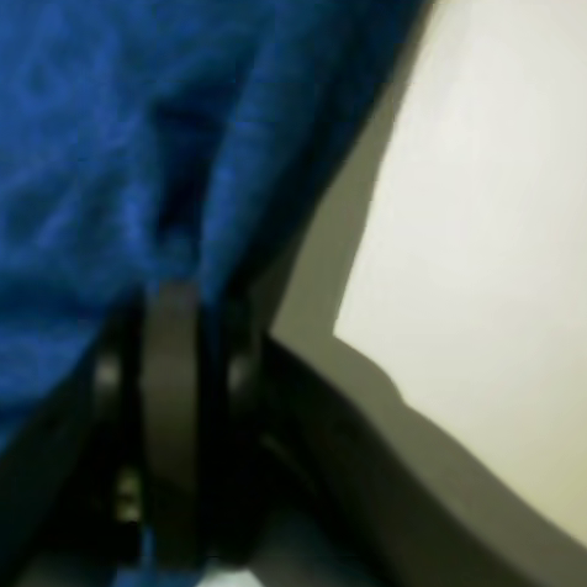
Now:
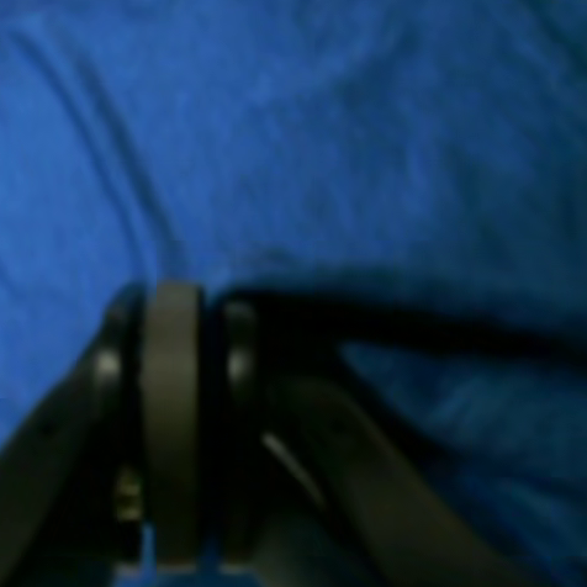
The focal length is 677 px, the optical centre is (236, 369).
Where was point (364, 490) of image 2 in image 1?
on the gripper
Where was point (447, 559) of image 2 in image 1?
on the gripper
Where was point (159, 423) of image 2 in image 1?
on the gripper
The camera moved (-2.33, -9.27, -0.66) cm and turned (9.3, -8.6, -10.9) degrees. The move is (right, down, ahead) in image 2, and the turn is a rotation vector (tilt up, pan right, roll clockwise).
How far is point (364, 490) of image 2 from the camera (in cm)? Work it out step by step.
Match in image 1: it moves with the camera, so can't triangulate
Depth ≈ 7.3 cm
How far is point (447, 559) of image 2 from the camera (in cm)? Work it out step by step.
Match in image 1: it moves with the camera, so can't triangulate
Depth ≈ 6.3 cm
